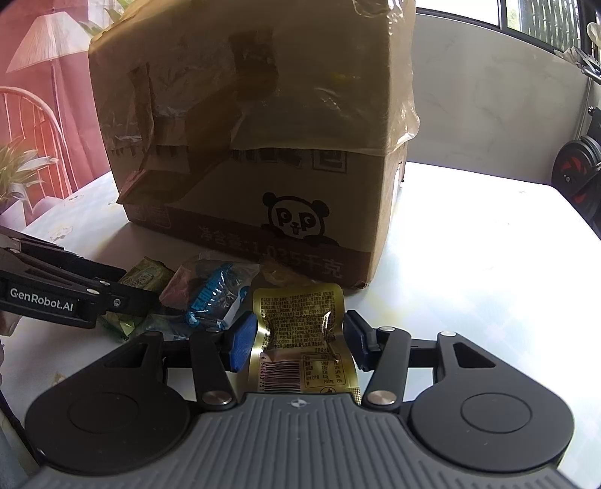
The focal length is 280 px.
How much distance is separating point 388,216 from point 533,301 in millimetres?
142

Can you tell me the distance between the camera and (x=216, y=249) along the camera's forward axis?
9.36 inches

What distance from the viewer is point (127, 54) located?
5.96 inches

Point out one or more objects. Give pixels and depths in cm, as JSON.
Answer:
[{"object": "blue-wrapped snack", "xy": [214, 297], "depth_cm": 15.4}, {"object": "gold packet", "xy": [301, 339], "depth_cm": 13.5}]

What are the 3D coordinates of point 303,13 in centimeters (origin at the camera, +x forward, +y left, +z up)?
(10.0, -0.2, 11.3)

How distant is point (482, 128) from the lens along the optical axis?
117.8 cm

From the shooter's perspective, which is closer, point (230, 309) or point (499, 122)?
point (230, 309)

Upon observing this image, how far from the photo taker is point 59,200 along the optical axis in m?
0.426

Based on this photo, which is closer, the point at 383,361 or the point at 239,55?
the point at 383,361

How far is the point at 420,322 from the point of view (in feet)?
0.540

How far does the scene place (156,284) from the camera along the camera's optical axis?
0.606ft

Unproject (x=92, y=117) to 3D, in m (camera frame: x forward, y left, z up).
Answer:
(0.460, 0.473, 0.301)

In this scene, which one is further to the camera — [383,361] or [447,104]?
[447,104]

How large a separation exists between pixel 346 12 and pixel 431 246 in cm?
19.6

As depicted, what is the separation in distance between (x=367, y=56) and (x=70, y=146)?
632 millimetres

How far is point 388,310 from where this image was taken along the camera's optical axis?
176mm

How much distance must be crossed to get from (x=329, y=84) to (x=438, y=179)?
296 mm

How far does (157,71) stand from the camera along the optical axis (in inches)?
6.00
